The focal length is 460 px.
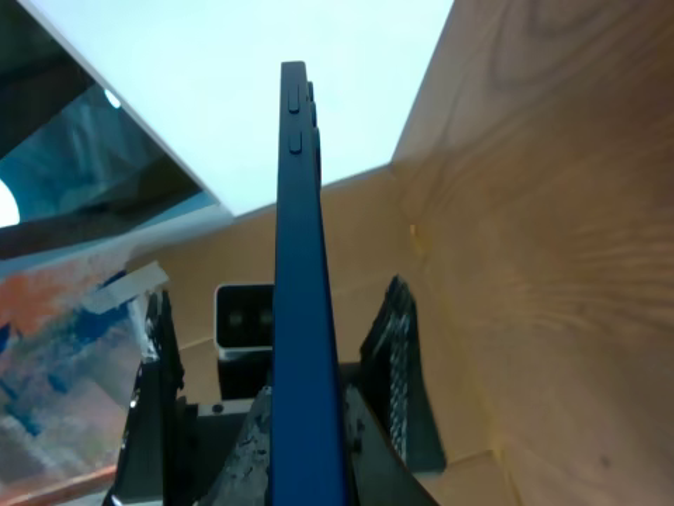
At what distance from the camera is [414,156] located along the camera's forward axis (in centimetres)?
78.9

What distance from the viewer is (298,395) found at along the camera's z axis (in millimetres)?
74

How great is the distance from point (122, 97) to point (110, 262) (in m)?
0.55

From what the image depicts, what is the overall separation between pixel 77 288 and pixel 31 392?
224mm

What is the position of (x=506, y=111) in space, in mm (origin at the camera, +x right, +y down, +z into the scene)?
(162, -137, 456)

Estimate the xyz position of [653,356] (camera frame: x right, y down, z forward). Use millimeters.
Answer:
(243, 80, 374)

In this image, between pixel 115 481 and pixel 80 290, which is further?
pixel 80 290

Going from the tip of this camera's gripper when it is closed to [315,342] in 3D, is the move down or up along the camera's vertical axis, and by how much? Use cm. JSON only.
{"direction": "up", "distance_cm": 1.9}

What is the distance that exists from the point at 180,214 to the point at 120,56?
0.57 metres

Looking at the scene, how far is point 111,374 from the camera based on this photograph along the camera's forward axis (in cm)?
86.9

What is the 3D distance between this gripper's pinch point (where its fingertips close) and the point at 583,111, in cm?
34.9

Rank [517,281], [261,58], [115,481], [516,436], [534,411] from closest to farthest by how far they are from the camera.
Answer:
[115,481], [261,58], [517,281], [534,411], [516,436]

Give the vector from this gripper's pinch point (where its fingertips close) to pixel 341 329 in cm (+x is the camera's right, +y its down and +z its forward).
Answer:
(1.7, 12.3, 84.8)

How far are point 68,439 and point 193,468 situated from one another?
33.08 inches

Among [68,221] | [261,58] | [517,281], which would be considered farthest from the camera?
[68,221]

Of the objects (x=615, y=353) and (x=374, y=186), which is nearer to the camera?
(x=615, y=353)

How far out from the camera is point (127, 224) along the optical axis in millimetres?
910

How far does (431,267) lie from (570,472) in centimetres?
42.8

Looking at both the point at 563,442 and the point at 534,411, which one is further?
the point at 534,411

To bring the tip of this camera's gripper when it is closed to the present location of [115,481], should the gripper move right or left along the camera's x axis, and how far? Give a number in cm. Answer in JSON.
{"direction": "left", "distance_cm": 7.5}

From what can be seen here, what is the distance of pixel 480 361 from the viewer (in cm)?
82.5

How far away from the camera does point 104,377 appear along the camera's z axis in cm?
86.8

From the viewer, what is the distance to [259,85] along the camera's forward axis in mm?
511

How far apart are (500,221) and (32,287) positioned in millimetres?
888

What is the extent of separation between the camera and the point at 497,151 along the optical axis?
50.2 cm

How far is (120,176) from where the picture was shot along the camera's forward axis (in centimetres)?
78.0

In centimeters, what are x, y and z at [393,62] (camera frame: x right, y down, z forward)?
(6.8, -23.3, 56.3)
